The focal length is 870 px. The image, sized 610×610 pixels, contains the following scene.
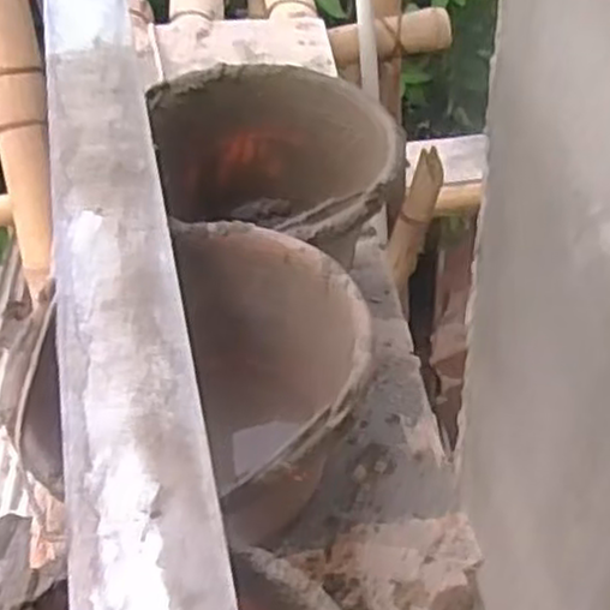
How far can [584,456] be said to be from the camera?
4.044 feet

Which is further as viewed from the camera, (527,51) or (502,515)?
(502,515)

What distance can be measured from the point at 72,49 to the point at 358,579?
50.5 cm

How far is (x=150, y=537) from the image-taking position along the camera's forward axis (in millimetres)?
441

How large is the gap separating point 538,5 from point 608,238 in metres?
0.355

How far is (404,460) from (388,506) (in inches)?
1.82

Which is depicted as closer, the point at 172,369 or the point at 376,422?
the point at 172,369

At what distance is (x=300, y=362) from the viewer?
707mm

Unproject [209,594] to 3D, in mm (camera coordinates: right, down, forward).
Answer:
(-45, 140, 419)

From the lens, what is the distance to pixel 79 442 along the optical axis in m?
0.483

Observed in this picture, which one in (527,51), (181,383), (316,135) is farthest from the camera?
(527,51)

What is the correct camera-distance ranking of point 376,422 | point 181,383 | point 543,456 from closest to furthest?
point 181,383, point 376,422, point 543,456

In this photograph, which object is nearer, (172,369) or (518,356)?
(172,369)

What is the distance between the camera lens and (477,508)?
2.036m

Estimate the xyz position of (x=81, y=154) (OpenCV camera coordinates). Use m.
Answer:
(-0.163, -0.110, 0.673)

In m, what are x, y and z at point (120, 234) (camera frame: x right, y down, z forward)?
(-0.123, -0.047, 0.611)

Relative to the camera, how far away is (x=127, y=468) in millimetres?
472

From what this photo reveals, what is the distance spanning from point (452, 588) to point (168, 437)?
245mm

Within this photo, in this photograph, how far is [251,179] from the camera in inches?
35.07

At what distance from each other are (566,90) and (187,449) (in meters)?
0.807

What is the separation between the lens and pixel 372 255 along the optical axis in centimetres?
89.2

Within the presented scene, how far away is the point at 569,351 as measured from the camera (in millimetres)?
1229

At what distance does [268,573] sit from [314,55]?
0.858 m
